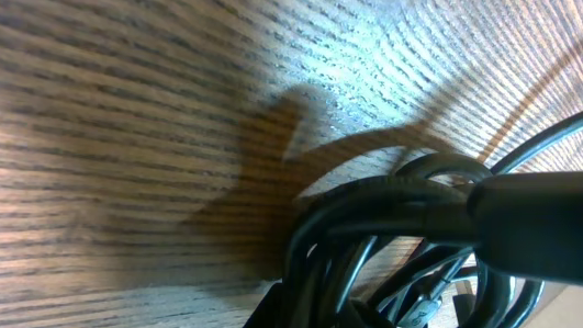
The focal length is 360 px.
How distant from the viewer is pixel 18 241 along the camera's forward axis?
2.14 inches

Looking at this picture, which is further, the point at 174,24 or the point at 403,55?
the point at 403,55

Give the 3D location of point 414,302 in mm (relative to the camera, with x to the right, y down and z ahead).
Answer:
(48, 54, 133)

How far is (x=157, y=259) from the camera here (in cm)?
7.1

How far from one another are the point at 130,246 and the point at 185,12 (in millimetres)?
42

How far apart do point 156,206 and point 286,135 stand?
0.027 m

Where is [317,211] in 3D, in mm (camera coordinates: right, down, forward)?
(6, 11, 79)

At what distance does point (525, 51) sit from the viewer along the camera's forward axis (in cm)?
9.4

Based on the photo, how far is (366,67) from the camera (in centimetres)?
6.9

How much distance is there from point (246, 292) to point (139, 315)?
0.087 feet

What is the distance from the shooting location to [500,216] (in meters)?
0.056

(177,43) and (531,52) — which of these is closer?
(177,43)

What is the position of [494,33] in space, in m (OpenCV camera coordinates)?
(0.048, -0.031, 0.083)

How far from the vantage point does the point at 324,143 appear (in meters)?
0.075

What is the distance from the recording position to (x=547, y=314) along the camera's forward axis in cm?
73.3

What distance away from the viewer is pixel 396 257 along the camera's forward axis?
0.132 m

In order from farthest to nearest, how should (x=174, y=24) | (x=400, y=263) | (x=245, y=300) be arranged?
(x=400, y=263)
(x=245, y=300)
(x=174, y=24)

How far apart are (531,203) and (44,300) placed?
83 mm

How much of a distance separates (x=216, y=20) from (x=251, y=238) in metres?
0.048

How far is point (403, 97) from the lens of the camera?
0.263 feet

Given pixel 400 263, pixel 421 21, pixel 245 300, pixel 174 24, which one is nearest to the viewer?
pixel 174 24

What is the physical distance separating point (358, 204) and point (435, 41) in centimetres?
3.8
